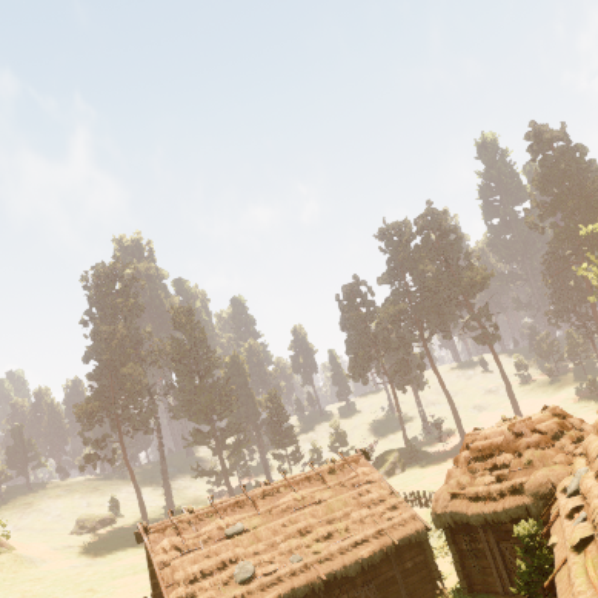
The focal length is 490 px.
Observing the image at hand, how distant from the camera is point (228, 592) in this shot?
65.1ft

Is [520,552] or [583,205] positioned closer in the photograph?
[520,552]

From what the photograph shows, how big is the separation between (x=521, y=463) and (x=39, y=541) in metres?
71.0

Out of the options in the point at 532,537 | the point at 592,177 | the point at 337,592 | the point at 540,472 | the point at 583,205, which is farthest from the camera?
the point at 592,177

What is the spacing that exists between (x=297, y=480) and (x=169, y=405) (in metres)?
58.2

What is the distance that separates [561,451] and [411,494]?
2263 centimetres

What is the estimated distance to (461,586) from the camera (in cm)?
1908

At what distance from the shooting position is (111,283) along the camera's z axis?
84383mm

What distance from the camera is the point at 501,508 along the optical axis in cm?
1700

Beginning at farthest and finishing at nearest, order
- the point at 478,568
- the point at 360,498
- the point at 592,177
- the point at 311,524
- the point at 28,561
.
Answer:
the point at 592,177
the point at 28,561
the point at 360,498
the point at 311,524
the point at 478,568

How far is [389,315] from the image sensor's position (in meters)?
73.7

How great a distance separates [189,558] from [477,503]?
1283 cm

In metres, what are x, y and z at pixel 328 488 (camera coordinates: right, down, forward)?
(1.64, 10.25, 25.39)

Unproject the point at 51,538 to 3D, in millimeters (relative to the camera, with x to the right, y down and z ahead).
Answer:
(-33728, 33477, 68957)

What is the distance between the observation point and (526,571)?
1385cm

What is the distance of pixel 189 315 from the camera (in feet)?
264

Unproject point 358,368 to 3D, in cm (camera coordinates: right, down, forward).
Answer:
(992, 1135, 7736)

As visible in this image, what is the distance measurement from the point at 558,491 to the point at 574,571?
7.12 m

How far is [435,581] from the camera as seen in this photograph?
22269 millimetres

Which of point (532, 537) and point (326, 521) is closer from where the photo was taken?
point (532, 537)

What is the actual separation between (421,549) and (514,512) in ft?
27.3

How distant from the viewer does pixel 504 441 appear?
18751 millimetres

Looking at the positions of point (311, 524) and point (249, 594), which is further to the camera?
point (311, 524)
